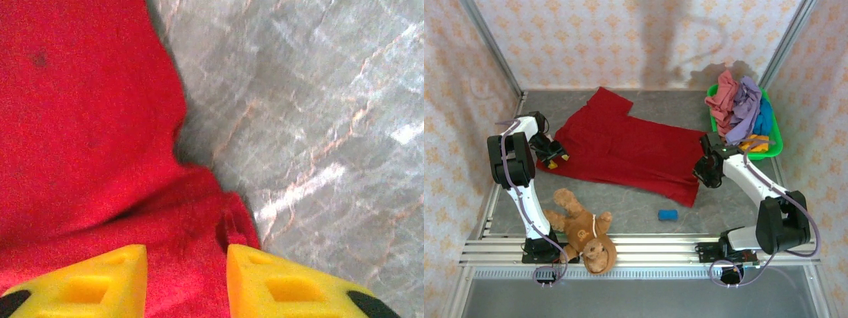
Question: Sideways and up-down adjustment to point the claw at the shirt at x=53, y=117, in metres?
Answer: left by 0.068 m, then up by 0.018 m

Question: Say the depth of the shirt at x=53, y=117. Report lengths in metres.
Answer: roughly 0.154 m

